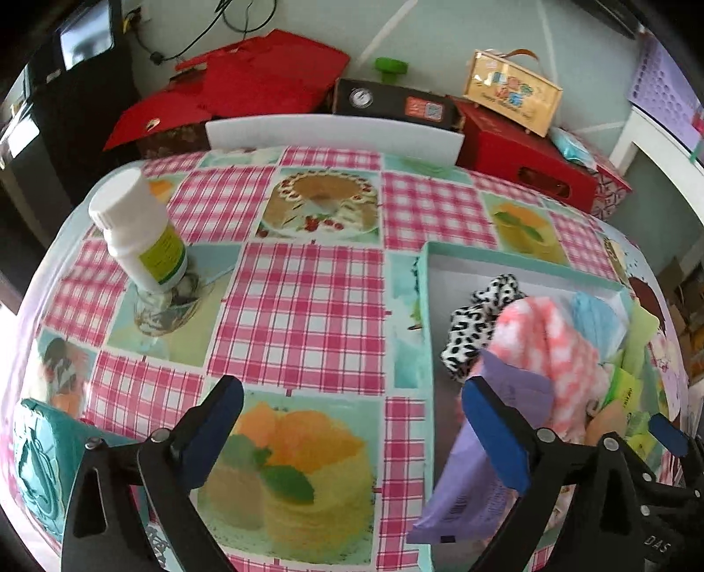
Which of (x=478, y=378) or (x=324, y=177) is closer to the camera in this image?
(x=478, y=378)

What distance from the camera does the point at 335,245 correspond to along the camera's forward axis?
0.756 ft

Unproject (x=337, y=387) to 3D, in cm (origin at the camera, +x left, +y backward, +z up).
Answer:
(0.9, -16.8, -5.4)

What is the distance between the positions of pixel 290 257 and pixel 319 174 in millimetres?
125

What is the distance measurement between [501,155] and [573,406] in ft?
1.391

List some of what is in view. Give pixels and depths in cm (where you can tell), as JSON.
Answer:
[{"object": "white bottle", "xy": [141, 233], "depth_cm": 14.3}, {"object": "purple packet", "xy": [484, 462]}]

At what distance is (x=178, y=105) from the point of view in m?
0.330

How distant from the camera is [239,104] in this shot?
306 millimetres

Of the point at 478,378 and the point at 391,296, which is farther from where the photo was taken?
the point at 391,296

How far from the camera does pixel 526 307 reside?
0.125 meters

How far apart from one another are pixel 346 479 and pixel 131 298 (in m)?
0.234

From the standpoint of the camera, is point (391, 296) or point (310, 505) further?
point (391, 296)

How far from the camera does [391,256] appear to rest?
22.8 centimetres

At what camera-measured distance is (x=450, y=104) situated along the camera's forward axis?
1.008 feet

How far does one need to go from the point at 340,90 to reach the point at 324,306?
31.2 centimetres

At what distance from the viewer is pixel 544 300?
128 mm

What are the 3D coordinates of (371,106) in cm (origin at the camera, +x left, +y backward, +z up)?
(-2.9, -30.9, 27.8)

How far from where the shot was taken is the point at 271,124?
0.330 m
